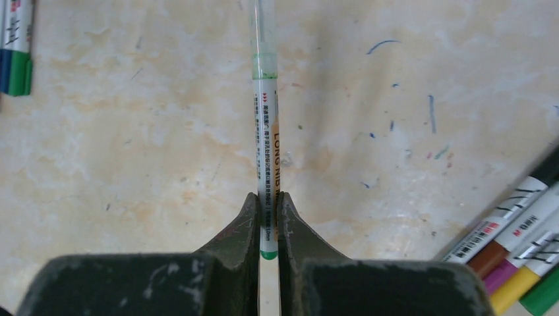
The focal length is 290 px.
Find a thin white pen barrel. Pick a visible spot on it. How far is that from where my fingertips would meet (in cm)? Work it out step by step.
Where the fingertips would meet: pixel (271, 199), depth ≈ 14.9 cm
Thin white pen barrel: pixel (261, 47), depth ≈ 12.7 cm
Ahead = object depth - fingertip depth = 12.7 - 14.9 = -2.2 cm
Right of the fingertips ≈ -0.4 cm
Down from the fingertips ≈ -7.1 cm
Total distance = √(ahead² + right² + down²) = √((-2.2)² + (-0.4)² + (-7.1)²) = 7.4 cm
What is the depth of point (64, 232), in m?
0.271
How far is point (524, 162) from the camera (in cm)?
17.0
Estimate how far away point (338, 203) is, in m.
0.201
